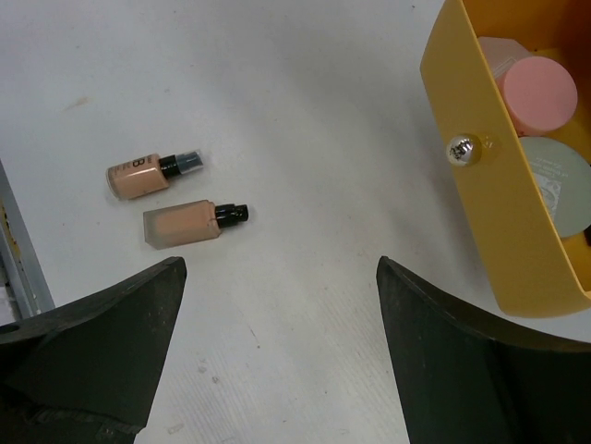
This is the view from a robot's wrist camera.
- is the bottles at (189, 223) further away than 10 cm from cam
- yes
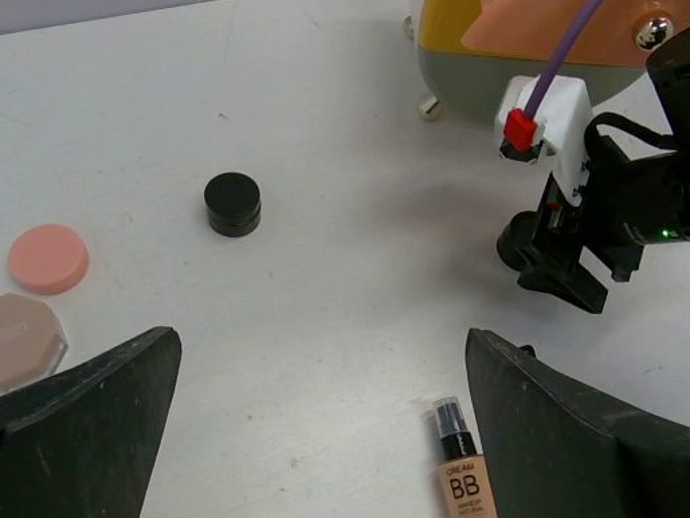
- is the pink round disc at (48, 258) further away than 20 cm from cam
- yes
